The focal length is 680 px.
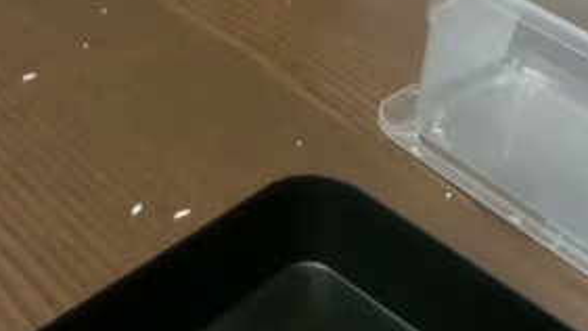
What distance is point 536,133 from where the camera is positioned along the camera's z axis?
297mm

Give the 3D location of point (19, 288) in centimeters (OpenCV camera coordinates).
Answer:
(-9.8, 4.5, 27.3)

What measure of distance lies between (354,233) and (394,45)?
0.655ft

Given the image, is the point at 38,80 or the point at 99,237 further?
the point at 38,80

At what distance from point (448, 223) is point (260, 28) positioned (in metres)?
0.19

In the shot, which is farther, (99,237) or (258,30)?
(258,30)

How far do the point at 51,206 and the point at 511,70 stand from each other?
0.671 ft

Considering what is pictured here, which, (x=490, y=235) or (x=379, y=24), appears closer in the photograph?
(x=490, y=235)

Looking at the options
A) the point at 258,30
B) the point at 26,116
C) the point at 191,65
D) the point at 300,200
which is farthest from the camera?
the point at 258,30

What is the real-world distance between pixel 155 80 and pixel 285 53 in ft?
0.25

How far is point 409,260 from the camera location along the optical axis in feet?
0.82

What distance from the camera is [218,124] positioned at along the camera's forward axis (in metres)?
0.36

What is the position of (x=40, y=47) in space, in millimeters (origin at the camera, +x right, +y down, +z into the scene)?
(-132, -63, 397)

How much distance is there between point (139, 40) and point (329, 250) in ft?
0.65

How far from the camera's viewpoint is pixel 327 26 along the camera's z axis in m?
0.44

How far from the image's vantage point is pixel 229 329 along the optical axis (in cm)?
26.0

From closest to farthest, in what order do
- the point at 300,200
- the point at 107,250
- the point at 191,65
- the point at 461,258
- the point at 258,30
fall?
the point at 461,258 < the point at 300,200 < the point at 107,250 < the point at 191,65 < the point at 258,30

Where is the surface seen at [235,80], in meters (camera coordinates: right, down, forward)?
(-0.030, -0.046, 0.387)

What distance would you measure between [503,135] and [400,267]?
0.10 metres

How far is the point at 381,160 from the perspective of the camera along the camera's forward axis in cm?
34.3

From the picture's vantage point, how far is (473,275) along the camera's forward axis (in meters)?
0.23

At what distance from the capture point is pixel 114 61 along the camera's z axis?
0.39 metres

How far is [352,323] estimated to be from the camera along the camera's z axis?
0.866 feet
